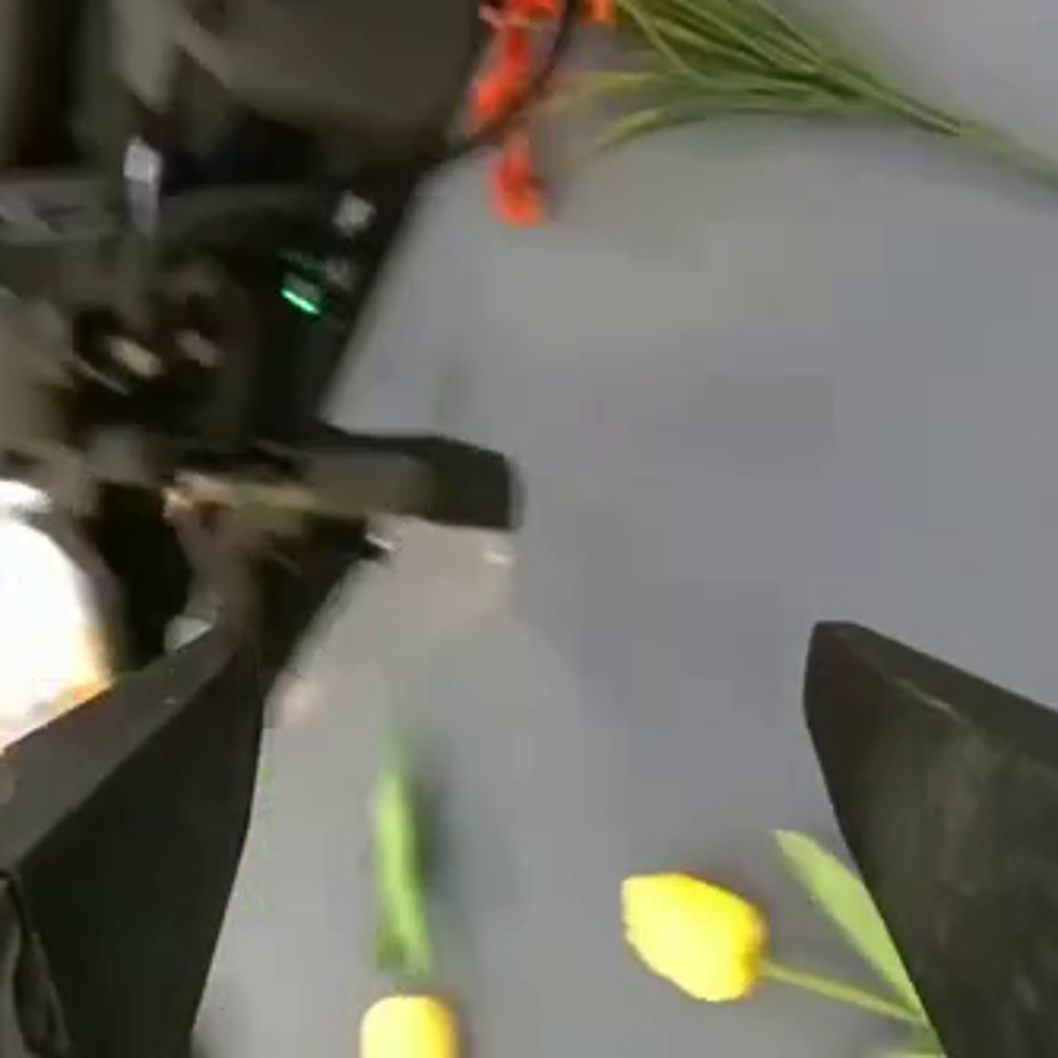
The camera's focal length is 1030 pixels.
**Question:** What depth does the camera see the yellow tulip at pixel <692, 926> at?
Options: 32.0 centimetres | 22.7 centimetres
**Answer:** 32.0 centimetres

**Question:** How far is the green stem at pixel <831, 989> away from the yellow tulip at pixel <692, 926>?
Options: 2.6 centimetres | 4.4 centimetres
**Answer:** 4.4 centimetres

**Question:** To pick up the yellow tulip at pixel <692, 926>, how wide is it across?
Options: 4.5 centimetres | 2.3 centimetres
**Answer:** 4.5 centimetres

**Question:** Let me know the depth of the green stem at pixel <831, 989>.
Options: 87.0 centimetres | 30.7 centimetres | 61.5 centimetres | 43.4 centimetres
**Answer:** 30.7 centimetres

